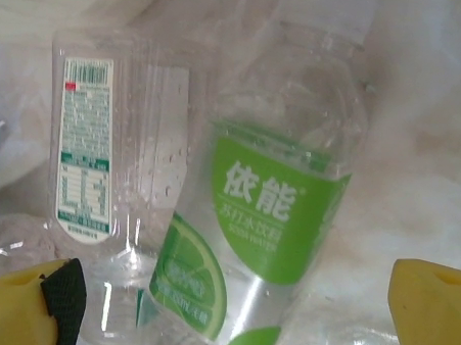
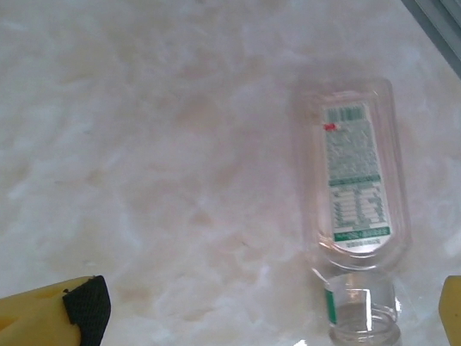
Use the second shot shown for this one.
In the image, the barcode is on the right.
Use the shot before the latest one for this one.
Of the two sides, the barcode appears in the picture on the left.
